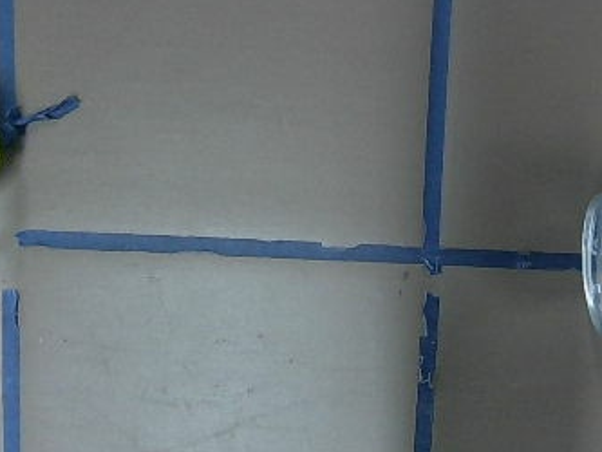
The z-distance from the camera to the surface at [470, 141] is 18.2 inches.
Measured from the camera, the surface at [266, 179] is 18.7 inches away.
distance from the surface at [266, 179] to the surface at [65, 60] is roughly 5.0 inches
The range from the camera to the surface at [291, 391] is 19.1 inches.
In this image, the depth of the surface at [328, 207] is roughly 18.6 inches.
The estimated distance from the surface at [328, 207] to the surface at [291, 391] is 4.3 inches.
